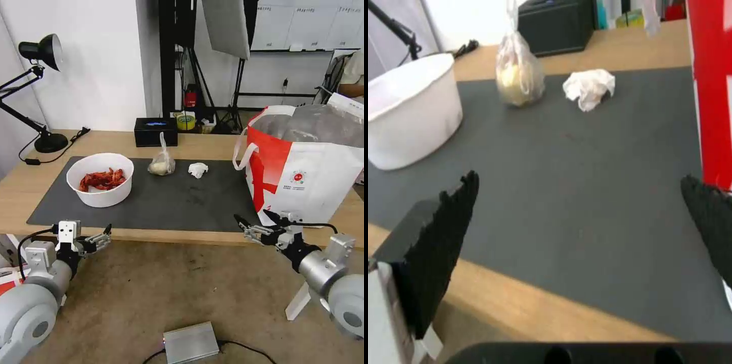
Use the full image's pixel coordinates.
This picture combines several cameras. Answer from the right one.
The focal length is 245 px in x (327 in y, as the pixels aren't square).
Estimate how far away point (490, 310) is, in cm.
24.0
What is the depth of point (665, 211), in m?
0.267
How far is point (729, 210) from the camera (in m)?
0.091
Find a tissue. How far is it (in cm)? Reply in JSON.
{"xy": [590, 88], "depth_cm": 42.3}
